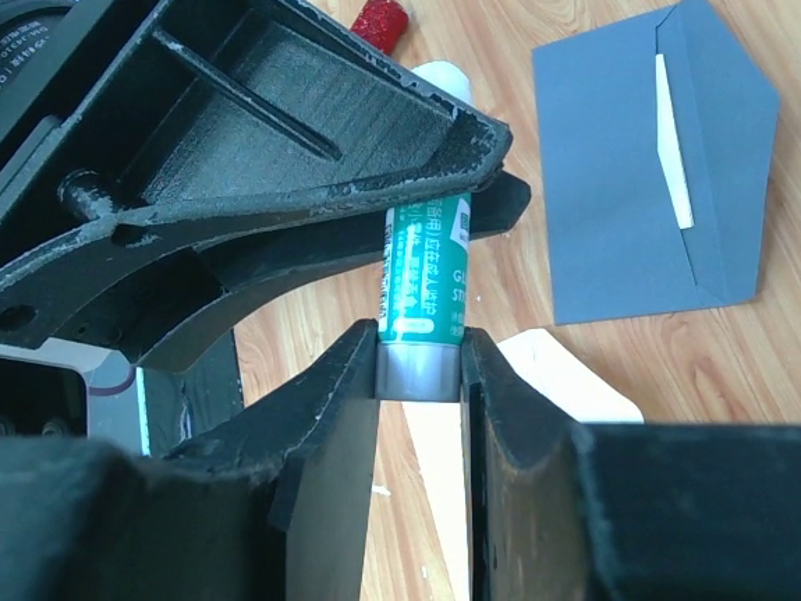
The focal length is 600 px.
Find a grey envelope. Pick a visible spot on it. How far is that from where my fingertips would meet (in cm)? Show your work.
Where the fingertips would meet: pixel (419, 335), depth ≈ 14.9 cm
Grey envelope: pixel (635, 267), depth ≈ 39.4 cm
Ahead = object depth - fingertip depth = 39.4 - 14.9 = 24.5 cm
Right of the fingertips ≈ 13.2 cm
Down from the fingertips ≈ -1.5 cm
Distance = sqrt(ahead^2 + right^2 + down^2) = sqrt(24.5^2 + 13.2^2 + (-1.5)^2) = 27.9 cm
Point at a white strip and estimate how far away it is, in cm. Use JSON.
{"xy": [665, 116], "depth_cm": 40.6}
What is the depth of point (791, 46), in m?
0.383
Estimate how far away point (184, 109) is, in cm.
14.1
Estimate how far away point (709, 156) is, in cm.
38.2
